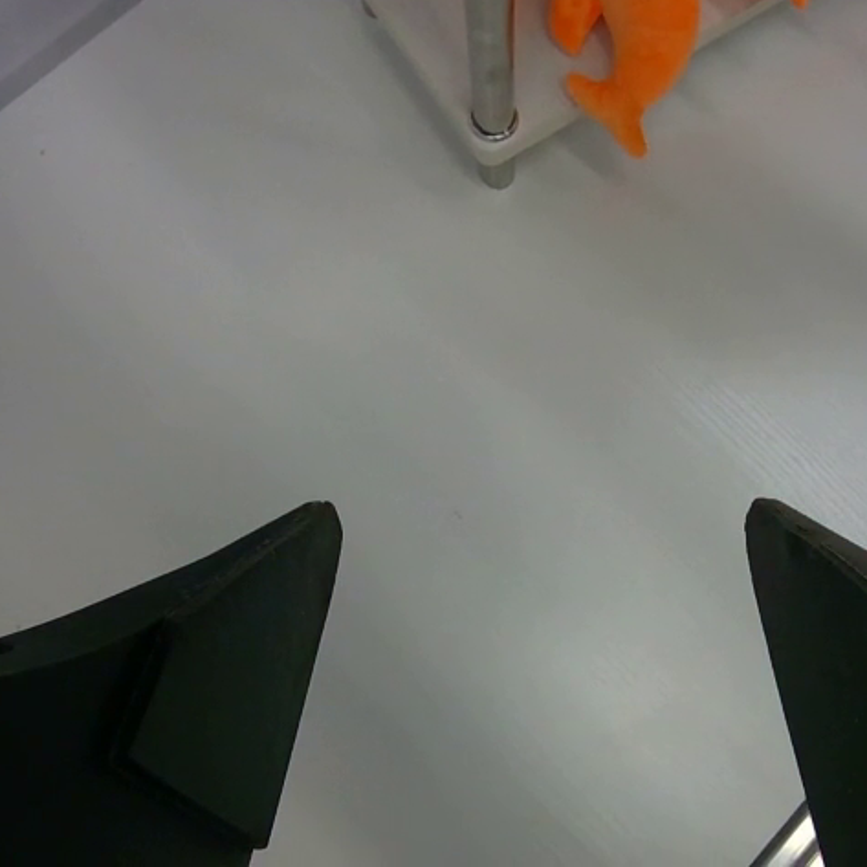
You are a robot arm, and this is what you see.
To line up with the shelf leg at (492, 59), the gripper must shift left.
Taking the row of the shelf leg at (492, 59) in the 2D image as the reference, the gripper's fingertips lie below it.
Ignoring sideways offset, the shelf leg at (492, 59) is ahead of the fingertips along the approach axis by 29.8 centimeters.
